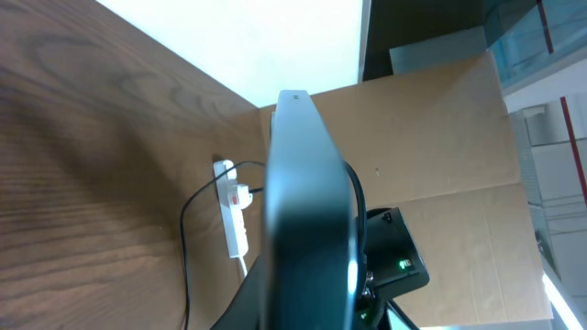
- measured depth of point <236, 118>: 85.1 centimeters
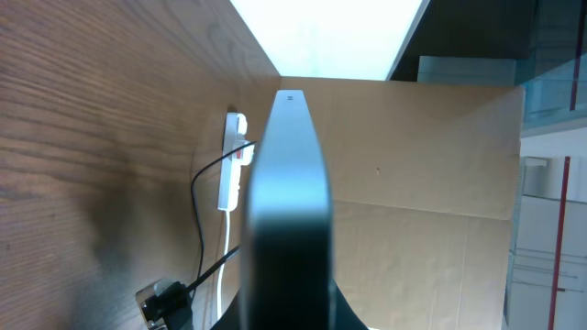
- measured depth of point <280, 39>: 77.3 centimeters
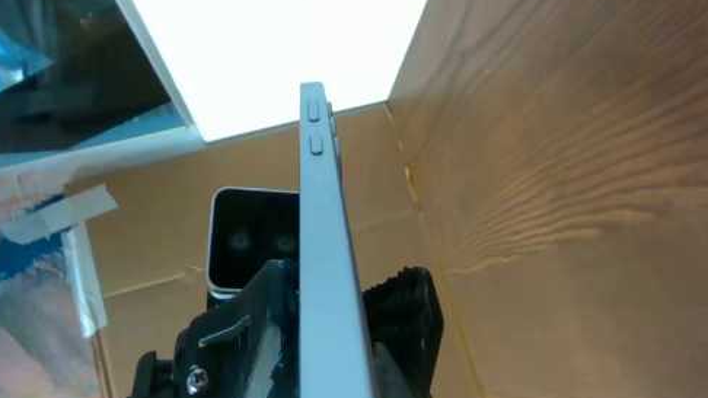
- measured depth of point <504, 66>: 49.1 centimeters
